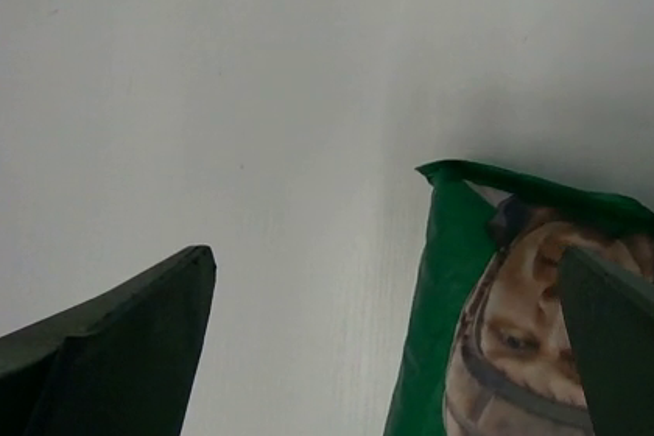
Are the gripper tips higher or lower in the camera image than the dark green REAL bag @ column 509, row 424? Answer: higher
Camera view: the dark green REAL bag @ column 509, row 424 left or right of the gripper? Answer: right
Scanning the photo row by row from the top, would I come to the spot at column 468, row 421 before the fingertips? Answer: no
